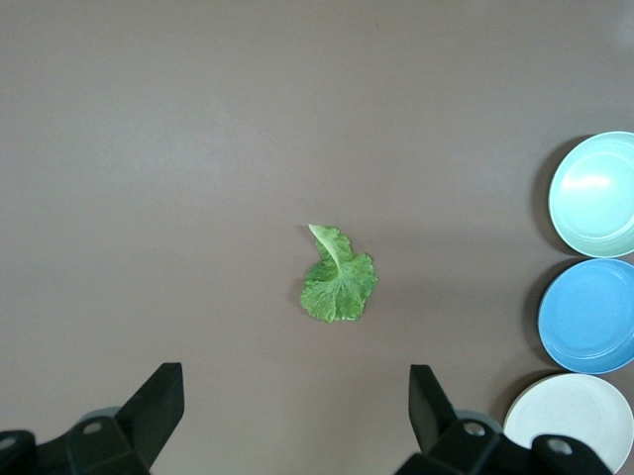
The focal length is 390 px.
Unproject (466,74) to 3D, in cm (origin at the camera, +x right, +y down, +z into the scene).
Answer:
(22.7, -26.0, 59.3)

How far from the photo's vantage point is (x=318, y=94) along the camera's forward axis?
0.591m

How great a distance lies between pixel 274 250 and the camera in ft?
2.042

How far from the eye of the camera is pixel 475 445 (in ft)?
0.327

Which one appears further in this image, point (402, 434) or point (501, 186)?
point (402, 434)

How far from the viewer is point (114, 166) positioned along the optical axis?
59.7cm

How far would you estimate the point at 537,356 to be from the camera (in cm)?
65.7

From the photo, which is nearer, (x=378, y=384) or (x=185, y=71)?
(x=185, y=71)

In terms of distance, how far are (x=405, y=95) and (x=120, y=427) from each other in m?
0.591

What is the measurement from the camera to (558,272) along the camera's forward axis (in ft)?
2.098

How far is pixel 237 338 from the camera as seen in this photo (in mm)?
640

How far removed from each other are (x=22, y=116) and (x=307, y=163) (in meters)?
0.442

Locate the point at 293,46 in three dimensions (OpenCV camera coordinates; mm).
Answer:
(-40, -298, 580)

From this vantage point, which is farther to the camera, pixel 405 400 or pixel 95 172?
pixel 405 400

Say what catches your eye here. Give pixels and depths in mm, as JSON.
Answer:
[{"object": "lettuce", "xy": [337, 282], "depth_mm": 611}]

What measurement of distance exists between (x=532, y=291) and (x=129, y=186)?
68.1 centimetres

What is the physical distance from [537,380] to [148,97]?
797 millimetres

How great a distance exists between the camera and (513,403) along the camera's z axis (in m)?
0.654
